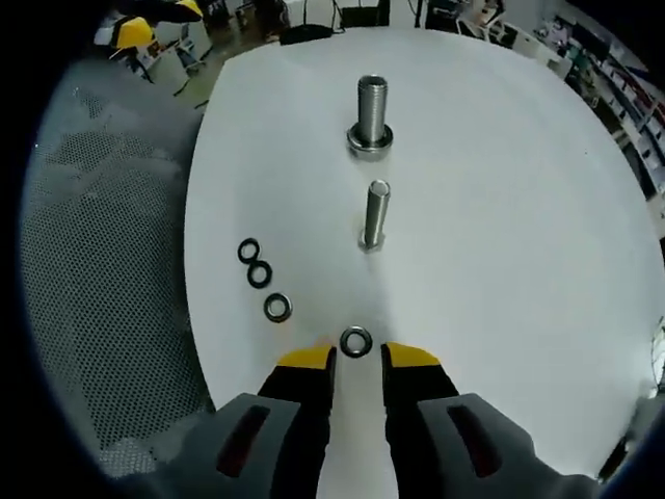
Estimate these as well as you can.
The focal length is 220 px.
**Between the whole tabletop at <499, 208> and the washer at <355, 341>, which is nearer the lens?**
The washer.

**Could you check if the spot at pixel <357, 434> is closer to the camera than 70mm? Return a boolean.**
False

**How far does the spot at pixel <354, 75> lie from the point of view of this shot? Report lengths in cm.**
About 22.0cm.

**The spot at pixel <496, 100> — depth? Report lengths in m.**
About 0.212m.

